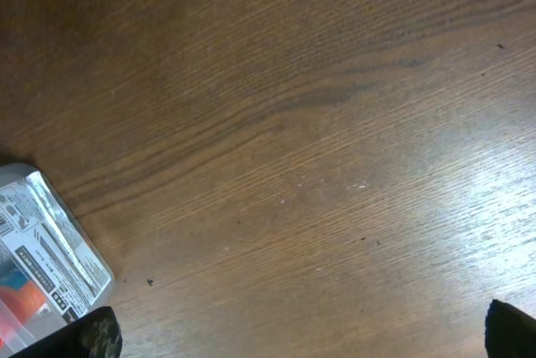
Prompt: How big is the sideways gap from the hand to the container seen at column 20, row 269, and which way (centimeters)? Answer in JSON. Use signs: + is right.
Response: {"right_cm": -14.6}

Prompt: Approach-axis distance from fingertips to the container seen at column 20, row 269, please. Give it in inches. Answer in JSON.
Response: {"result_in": 3.5}

